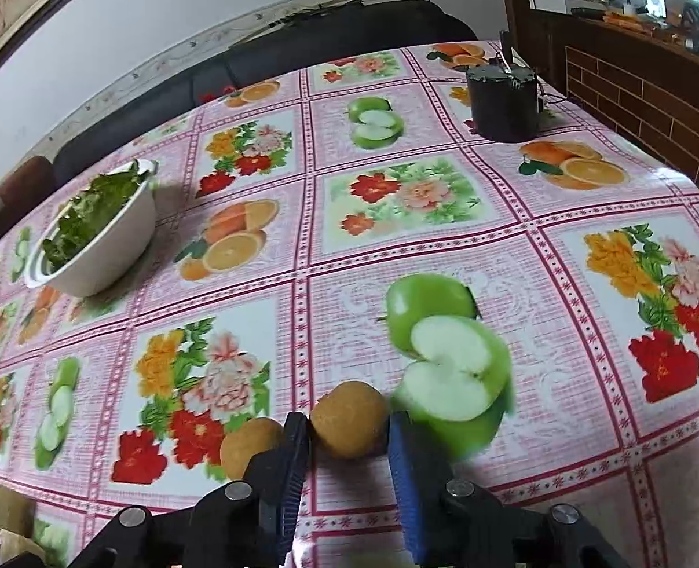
From where this photo was taken, how far away is the spot at pixel column 114, row 465?
A: 40.0 cm B: 23.3 cm C: 13.6 cm D: 7.9 cm
Answer: C
Depth reading at the spot at pixel column 83, row 512?
A: 6.2 cm B: 11.8 cm C: 3.2 cm
Answer: B
Is the spot at pixel column 90, row 84 further away from the camera than the spot at pixel column 534, row 248?
A: No B: Yes
Answer: B
From this vantage point, how far off is the spot at pixel column 83, row 177?
A: 57.6 cm B: 36.5 cm
Answer: B
